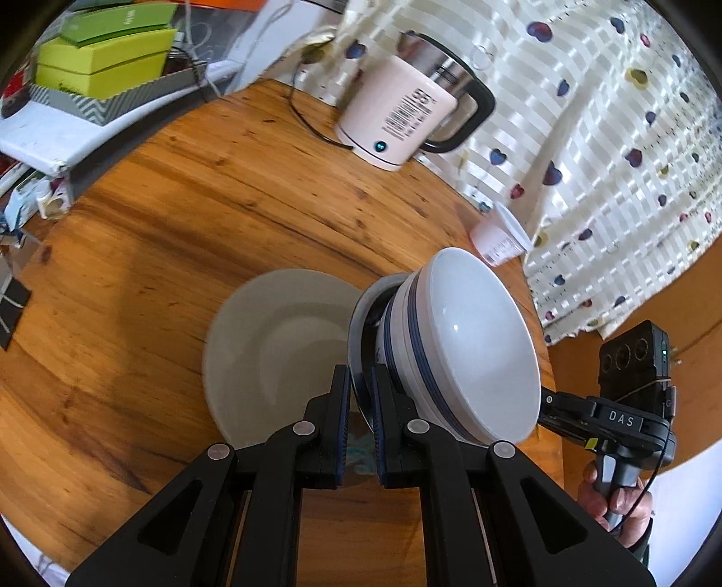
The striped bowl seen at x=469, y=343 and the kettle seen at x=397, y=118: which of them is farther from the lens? the kettle
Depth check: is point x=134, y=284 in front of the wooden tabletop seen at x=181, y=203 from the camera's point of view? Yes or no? yes
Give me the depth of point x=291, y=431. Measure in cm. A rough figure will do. approximately 8 cm
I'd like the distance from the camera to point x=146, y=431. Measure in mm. approximately 116 mm
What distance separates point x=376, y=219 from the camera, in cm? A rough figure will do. approximately 34 cm
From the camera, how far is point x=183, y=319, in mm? approximately 163 mm
